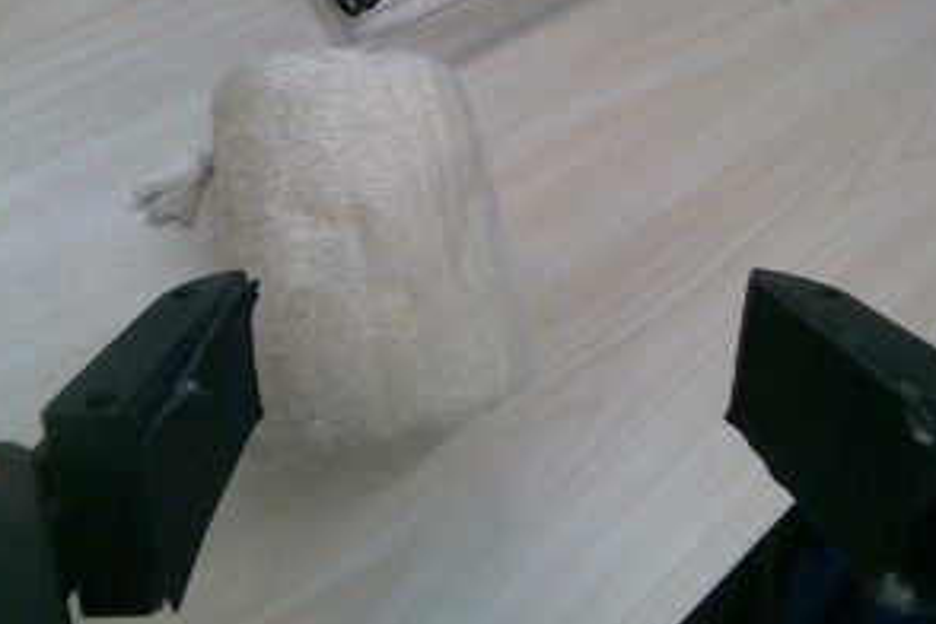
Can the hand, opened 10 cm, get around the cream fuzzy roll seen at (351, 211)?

Yes.

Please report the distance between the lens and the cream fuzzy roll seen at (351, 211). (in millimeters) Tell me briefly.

The camera is separated from the cream fuzzy roll seen at (351, 211) by 129 mm.

